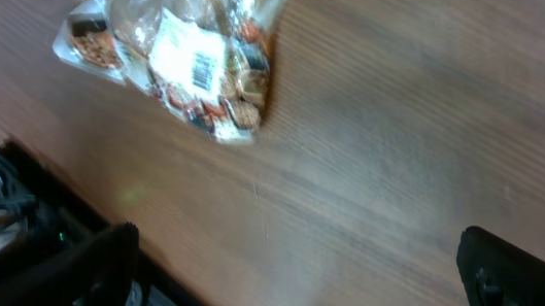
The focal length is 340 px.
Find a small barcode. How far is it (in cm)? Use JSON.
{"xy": [203, 67], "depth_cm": 18.7}
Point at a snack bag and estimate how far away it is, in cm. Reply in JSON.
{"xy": [169, 27], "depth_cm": 19.1}
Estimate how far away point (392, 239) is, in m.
0.202
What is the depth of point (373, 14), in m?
0.166
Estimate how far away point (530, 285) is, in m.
0.066
